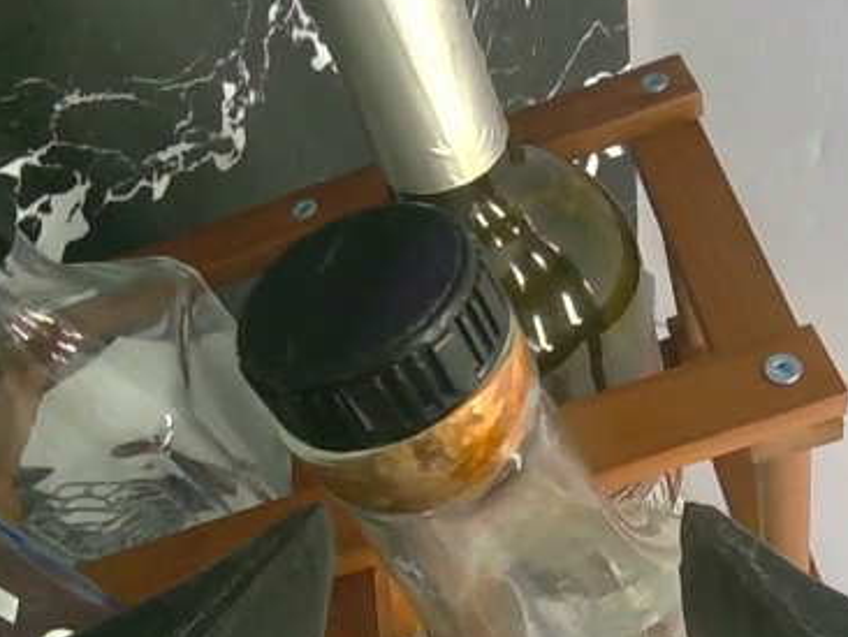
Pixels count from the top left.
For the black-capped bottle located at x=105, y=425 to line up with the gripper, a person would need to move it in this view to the right.
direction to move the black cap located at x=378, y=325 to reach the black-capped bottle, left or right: left
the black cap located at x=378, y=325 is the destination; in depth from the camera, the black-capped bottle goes closer
